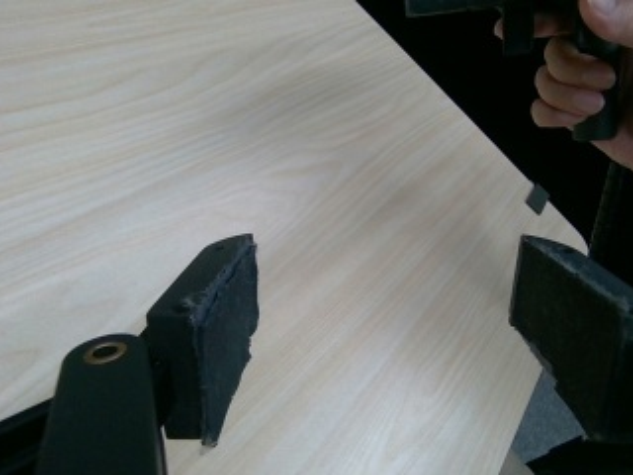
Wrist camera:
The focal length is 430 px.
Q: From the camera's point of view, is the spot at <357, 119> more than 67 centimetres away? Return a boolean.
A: false
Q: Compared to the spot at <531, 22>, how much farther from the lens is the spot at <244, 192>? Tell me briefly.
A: Close to 7.5 centimetres.
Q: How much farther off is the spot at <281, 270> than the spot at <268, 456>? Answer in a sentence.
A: The gap is 5.8 centimetres.
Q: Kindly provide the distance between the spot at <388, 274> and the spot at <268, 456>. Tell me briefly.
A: About 14.9 centimetres apart.
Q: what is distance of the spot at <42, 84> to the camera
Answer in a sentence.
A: The camera is 27.9 centimetres from the spot at <42, 84>.
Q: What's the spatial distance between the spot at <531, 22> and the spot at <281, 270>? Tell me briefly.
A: Looks like 20.6 centimetres.
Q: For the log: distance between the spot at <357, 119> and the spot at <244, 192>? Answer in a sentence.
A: My estimate is 14.8 centimetres.
